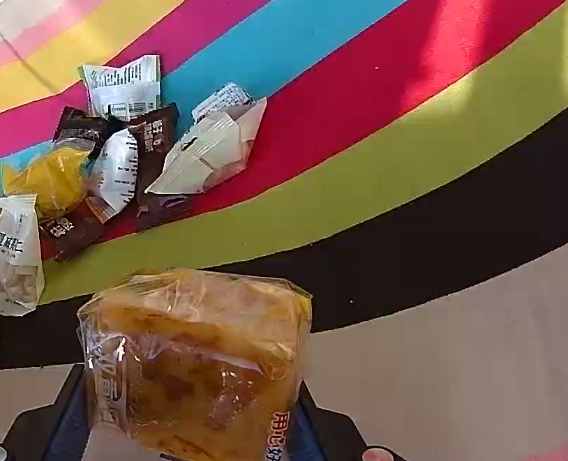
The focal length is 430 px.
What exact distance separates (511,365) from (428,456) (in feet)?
0.12

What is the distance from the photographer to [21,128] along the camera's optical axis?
0.32 m

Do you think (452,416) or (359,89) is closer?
(452,416)

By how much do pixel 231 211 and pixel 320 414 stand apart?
13.9cm

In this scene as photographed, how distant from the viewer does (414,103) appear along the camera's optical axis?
0.608ft

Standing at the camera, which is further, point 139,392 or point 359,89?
point 359,89

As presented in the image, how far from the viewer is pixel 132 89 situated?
11.09 inches

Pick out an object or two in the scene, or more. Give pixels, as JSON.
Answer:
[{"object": "clear-wrapped orange pastry", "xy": [196, 363]}]

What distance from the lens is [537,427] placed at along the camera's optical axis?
0.330 feet

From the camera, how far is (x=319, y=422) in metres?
0.09

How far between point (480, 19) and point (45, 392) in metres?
0.27

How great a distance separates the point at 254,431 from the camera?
0.10 meters

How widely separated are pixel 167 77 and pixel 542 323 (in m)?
0.27

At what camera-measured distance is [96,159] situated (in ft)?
0.80

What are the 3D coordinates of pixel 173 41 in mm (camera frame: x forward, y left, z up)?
(282, 73, 138)

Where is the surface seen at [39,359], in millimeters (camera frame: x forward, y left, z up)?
(182, 120, -64)

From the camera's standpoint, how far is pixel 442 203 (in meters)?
0.16
